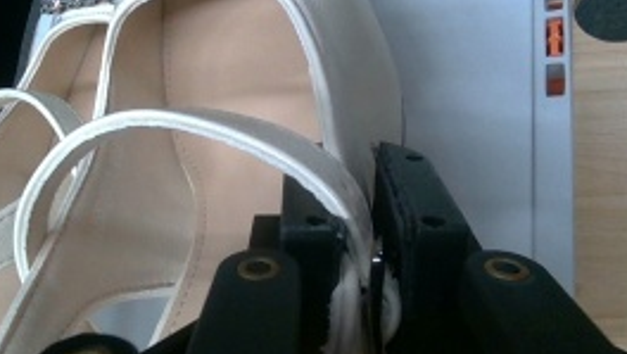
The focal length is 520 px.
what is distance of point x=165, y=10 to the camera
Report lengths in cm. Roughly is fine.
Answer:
18 centimeters.
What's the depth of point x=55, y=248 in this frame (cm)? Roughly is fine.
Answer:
12 centimeters.
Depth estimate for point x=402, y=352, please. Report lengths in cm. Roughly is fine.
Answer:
8 centimeters.
